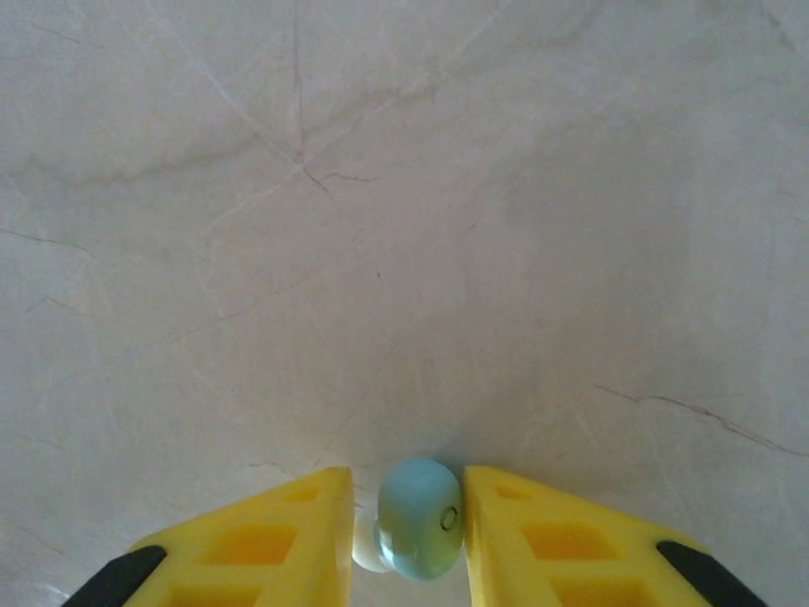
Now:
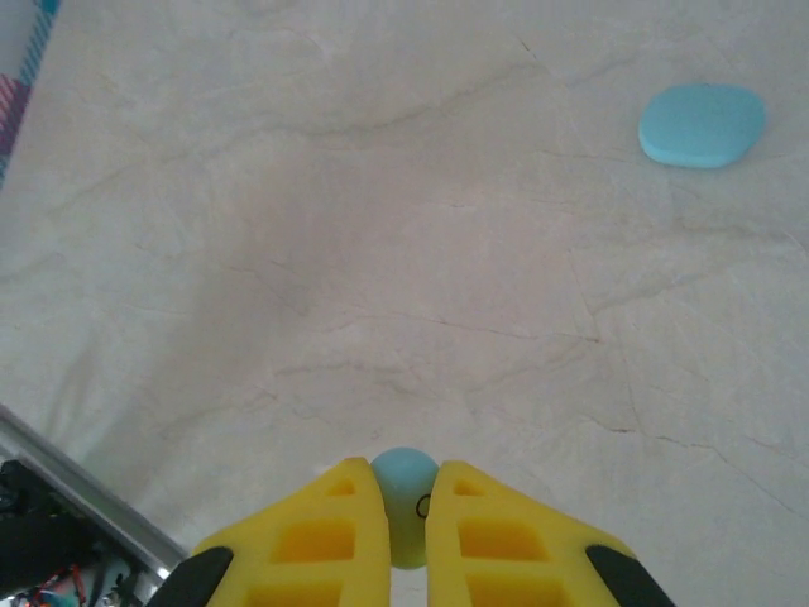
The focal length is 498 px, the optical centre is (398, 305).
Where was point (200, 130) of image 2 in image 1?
out of view
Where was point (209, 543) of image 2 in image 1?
on the gripper
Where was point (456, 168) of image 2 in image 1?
[362, 388]
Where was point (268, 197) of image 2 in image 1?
out of view
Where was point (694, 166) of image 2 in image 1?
out of view
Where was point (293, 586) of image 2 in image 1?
on the gripper
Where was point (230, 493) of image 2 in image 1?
out of view
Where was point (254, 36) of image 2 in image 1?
out of view
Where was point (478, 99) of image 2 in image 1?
[446, 131]
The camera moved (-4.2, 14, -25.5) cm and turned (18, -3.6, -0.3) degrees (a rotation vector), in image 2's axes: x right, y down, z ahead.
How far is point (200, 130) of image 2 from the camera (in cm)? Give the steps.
Match in image 1: out of view, so can't triangulate
Depth ≈ 43.7 cm
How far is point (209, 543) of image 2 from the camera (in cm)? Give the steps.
Match in image 1: it moves with the camera, so can't triangulate
Depth ≈ 6.5 cm
